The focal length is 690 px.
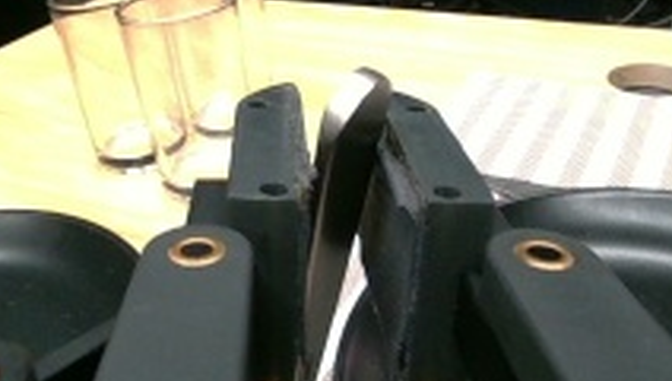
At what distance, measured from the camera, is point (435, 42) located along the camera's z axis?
0.53 metres

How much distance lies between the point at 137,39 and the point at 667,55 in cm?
35.4

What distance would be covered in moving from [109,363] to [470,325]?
4.2cm

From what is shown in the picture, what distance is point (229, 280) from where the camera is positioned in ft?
0.22

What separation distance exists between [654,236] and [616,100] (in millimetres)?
160

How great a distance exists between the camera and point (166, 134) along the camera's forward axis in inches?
14.10

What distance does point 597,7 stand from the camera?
163.6cm

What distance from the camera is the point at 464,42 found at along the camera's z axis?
0.53 metres

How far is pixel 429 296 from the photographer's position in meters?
0.08

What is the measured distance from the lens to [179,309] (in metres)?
0.06

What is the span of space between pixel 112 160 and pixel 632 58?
1.153 ft

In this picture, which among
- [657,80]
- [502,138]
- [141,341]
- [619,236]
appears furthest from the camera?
[657,80]

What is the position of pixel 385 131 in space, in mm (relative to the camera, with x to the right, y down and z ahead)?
(7, -9, 103)

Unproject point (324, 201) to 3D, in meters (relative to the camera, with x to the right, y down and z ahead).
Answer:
(-0.002, 0.001, 0.099)

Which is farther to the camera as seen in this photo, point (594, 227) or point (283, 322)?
point (594, 227)

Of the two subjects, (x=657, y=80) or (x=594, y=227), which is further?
(x=657, y=80)

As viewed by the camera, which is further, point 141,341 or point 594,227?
point 594,227

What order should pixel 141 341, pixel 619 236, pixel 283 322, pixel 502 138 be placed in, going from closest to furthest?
pixel 141 341
pixel 283 322
pixel 619 236
pixel 502 138

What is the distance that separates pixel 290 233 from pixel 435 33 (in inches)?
19.45

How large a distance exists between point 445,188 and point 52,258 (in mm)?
272

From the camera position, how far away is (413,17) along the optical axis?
0.58 meters

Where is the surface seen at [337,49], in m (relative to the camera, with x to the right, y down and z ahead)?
(0.000, -0.112, 0.540)

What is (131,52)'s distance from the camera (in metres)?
0.33
